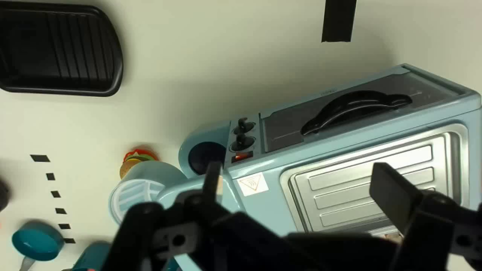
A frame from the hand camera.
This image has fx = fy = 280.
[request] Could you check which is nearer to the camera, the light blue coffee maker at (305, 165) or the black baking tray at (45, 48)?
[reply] the light blue coffee maker
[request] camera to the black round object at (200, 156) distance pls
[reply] approximately 54.8 centimetres
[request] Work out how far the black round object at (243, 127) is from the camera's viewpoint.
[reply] approximately 45.6 centimetres
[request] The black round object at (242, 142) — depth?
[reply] approximately 41.9 centimetres
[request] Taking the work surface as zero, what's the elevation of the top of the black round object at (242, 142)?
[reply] approximately 14.7 centimetres
